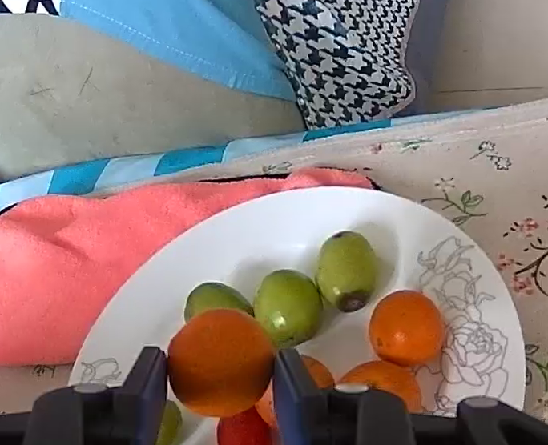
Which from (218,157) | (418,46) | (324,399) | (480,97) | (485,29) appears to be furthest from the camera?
(485,29)

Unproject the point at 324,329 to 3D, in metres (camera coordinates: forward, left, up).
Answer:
(0.258, -0.022, -0.047)

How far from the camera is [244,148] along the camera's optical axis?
15.49 inches

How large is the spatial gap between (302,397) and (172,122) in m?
0.335

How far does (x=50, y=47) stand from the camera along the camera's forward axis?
388 mm

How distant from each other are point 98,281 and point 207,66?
0.150 meters

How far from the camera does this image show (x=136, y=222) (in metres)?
0.337

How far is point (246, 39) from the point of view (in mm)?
361

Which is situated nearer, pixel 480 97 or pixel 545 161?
pixel 545 161

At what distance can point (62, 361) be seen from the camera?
0.313 m

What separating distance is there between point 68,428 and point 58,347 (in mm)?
251

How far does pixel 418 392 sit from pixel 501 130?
16.7cm

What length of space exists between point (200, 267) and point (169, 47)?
144 millimetres

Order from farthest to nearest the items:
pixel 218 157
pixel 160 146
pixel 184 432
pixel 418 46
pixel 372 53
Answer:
pixel 418 46, pixel 372 53, pixel 160 146, pixel 218 157, pixel 184 432

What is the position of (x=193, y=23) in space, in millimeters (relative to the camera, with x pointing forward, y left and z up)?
(344, 47, 120)

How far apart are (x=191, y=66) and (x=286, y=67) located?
0.071 meters

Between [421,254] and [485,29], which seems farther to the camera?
[485,29]

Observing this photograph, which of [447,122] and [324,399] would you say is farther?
[447,122]

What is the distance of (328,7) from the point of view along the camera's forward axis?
440 millimetres

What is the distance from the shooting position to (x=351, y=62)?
1.563ft

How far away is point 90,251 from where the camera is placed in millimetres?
336

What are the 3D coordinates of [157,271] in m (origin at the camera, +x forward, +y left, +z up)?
(0.308, 0.061, -0.026)

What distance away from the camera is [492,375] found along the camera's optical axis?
209mm
